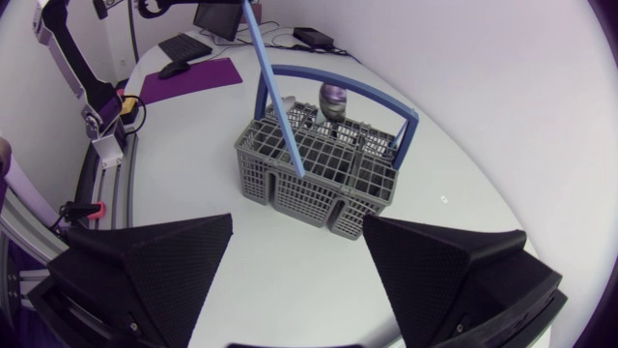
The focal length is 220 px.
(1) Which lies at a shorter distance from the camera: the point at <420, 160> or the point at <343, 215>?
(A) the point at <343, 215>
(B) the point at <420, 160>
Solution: (A) the point at <343, 215>
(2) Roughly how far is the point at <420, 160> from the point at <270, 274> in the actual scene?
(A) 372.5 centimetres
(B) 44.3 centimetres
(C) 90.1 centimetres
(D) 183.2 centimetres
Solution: (B) 44.3 centimetres
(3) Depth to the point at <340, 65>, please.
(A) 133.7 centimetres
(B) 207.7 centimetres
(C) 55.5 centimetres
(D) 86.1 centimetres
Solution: (D) 86.1 centimetres
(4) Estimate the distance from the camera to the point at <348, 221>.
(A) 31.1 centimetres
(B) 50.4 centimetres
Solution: (A) 31.1 centimetres
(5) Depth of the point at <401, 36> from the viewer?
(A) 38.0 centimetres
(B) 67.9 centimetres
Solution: (B) 67.9 centimetres
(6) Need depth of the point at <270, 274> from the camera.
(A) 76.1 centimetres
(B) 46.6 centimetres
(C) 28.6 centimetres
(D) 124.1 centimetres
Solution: (C) 28.6 centimetres
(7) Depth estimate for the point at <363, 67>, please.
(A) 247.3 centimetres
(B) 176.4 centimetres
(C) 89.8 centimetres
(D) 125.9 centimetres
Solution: (C) 89.8 centimetres
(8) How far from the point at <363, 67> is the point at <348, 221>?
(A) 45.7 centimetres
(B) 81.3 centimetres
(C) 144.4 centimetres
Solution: (B) 81.3 centimetres
